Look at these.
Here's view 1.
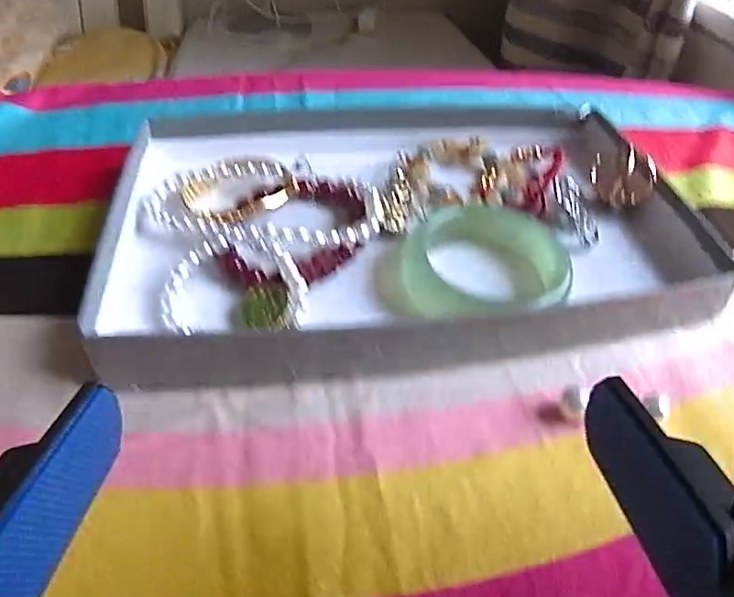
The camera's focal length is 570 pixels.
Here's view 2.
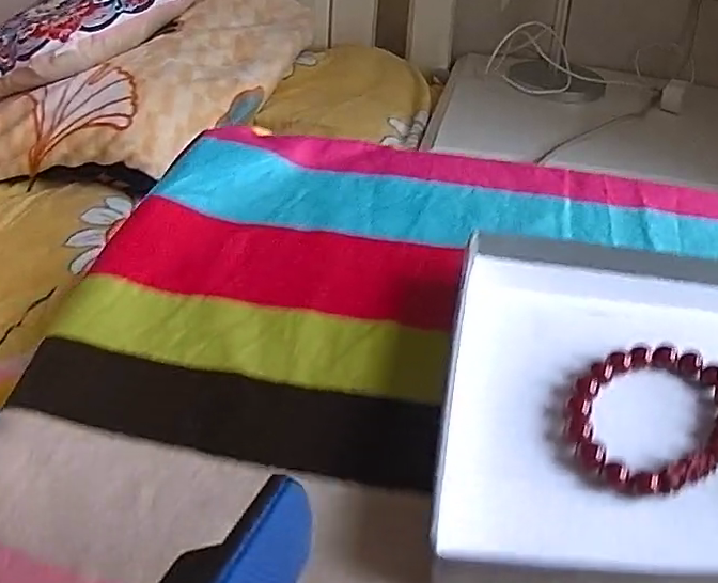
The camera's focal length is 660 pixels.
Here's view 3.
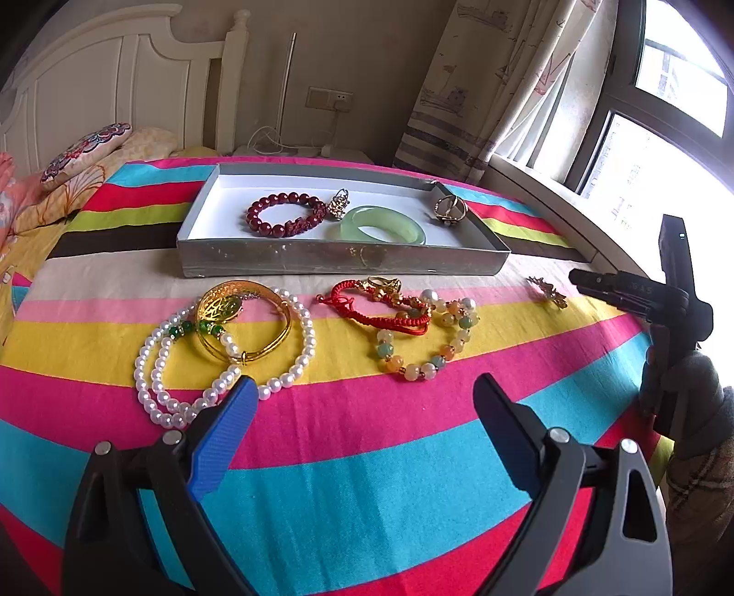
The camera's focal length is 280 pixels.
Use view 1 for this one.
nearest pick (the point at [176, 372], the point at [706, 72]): The point at [176, 372]
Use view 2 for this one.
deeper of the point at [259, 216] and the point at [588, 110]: The point at [588, 110]
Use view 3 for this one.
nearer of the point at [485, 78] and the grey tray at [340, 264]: The grey tray at [340, 264]
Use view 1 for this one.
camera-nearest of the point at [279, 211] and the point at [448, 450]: The point at [448, 450]
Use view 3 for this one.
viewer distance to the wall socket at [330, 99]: 0.87 m
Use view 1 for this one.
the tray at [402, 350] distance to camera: 0.21 m
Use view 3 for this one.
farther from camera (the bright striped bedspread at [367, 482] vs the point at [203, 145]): The point at [203, 145]
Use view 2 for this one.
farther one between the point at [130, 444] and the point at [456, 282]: The point at [456, 282]
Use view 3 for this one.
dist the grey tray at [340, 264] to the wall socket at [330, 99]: 1.01 m
